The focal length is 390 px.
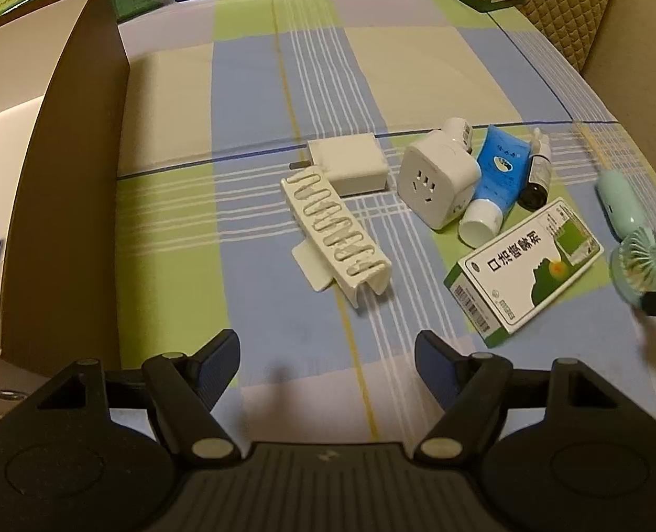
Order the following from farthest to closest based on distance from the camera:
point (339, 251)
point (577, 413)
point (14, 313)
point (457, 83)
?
point (457, 83), point (339, 251), point (14, 313), point (577, 413)

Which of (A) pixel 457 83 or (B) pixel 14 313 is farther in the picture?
(A) pixel 457 83

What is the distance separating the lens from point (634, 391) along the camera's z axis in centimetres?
21.5

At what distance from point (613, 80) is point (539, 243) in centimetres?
86.2

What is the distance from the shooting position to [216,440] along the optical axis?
0.064 metres

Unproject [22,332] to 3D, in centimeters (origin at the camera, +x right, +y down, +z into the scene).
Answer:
(-11.8, 2.9, 11.5)

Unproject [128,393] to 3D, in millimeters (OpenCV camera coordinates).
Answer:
(-52, 34, 89)

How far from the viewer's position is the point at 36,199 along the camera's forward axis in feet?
0.469

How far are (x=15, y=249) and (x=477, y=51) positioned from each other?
18.36 inches

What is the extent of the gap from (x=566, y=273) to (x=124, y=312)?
0.292 meters

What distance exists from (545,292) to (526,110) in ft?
0.735

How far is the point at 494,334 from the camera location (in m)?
0.219

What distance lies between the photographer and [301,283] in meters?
0.248

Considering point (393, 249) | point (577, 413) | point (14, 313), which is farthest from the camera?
point (393, 249)

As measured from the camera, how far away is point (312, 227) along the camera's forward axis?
0.218 m

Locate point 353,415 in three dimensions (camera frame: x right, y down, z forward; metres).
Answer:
(0.015, 0.086, 0.213)

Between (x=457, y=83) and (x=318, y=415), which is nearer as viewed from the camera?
(x=318, y=415)

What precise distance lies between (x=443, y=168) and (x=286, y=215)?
11.1 cm

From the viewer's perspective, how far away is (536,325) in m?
0.241

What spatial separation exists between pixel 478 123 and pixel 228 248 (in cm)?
24.8

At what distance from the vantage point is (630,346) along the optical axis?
0.233 m

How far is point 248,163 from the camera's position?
0.944 feet

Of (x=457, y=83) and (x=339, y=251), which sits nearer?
(x=339, y=251)
